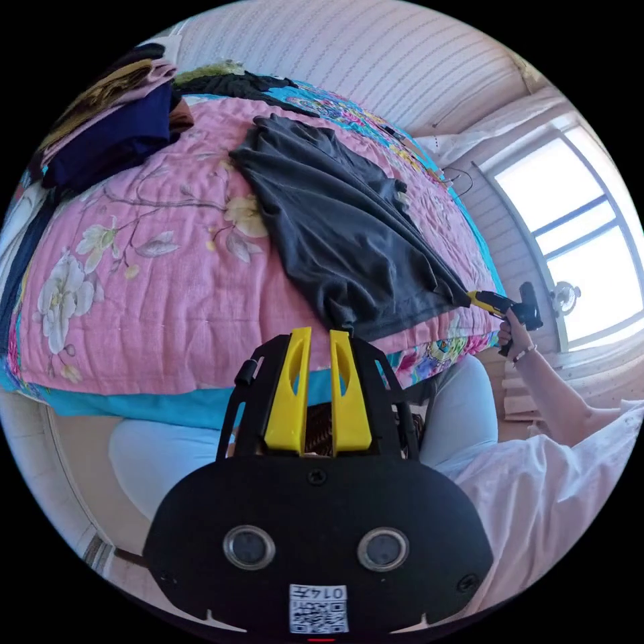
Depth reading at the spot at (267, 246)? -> 284 millimeters
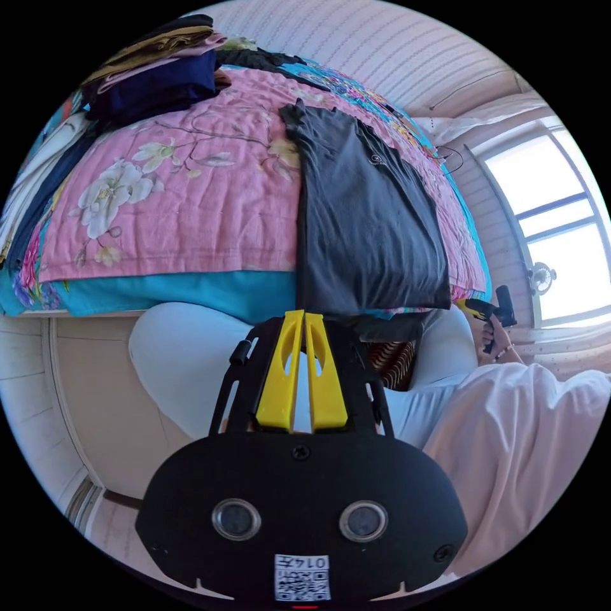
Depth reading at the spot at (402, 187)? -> 461 millimeters
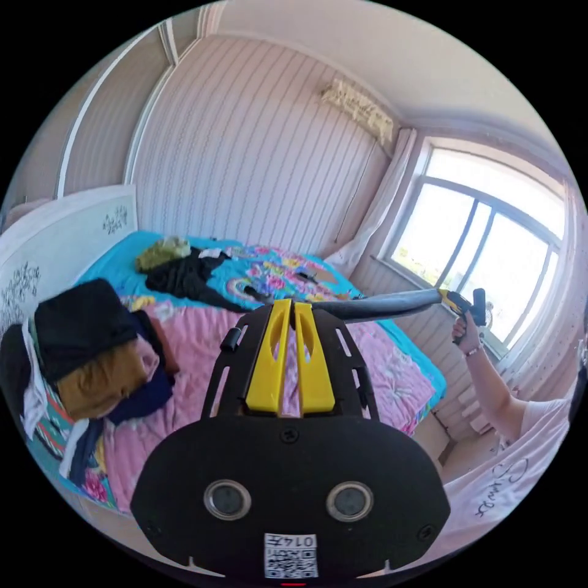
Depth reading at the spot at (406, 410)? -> 846 millimeters
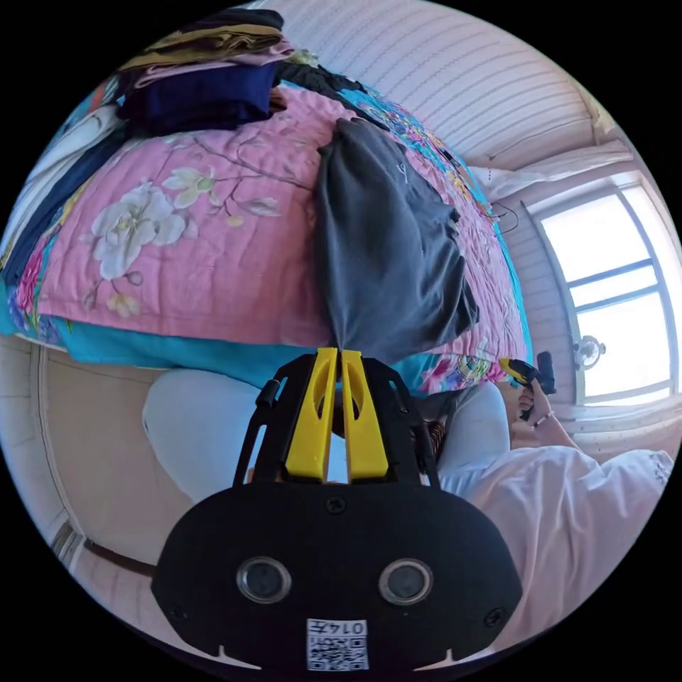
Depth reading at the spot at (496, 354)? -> 690 millimeters
